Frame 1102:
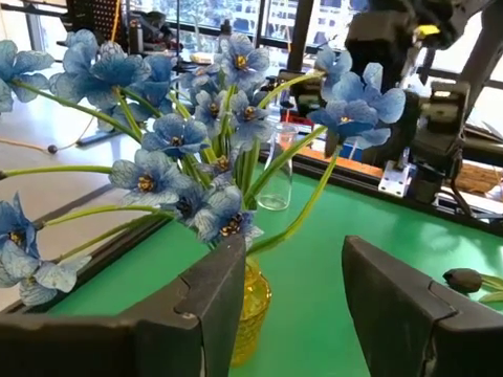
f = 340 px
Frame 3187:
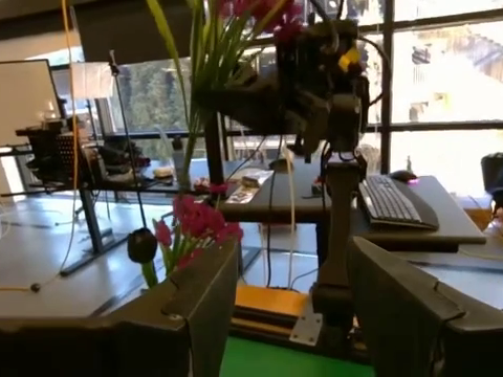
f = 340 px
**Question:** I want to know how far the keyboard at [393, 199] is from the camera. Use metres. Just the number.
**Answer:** 1.048

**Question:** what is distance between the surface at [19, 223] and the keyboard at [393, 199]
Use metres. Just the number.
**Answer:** 4.300

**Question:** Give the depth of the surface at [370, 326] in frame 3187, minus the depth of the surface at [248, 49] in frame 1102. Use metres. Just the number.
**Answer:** -0.117

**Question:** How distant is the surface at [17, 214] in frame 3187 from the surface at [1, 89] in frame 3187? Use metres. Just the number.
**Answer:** 1.480

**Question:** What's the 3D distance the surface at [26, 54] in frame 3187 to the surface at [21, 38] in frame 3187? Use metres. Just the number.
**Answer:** 0.175

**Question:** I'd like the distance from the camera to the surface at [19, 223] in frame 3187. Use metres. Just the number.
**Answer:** 3.980

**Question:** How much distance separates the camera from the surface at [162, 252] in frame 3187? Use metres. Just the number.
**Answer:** 0.451

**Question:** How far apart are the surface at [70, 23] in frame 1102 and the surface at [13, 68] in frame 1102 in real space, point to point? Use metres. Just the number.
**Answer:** 2.655

